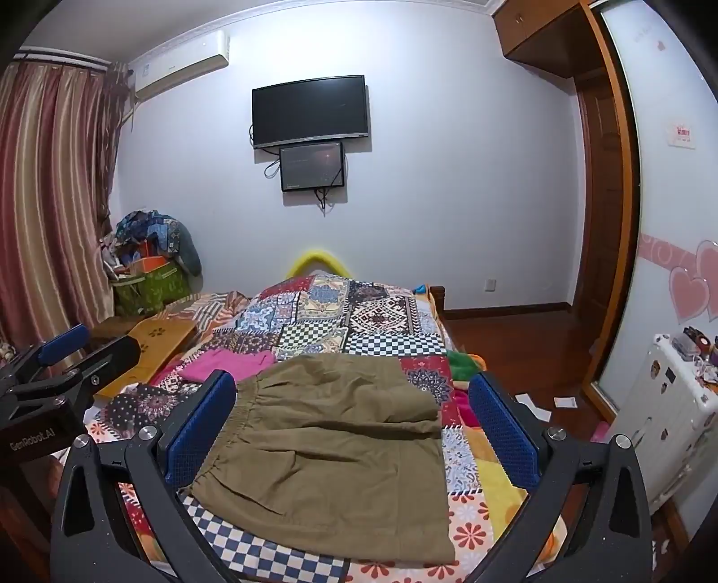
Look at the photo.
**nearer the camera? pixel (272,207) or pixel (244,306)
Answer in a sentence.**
Pixel (244,306) is closer to the camera.

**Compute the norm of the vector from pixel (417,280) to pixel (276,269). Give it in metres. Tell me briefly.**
Somewhere around 0.99 meters.

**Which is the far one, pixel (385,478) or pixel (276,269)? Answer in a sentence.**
I'd go with pixel (276,269).

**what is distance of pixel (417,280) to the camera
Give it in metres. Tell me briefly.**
Estimated at 1.90 meters.

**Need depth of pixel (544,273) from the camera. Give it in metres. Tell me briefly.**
1.85 meters or so.

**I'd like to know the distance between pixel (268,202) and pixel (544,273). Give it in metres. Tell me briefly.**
Close to 2.18 meters.

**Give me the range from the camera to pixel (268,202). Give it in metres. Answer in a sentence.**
The camera is 1.72 meters from pixel (268,202).

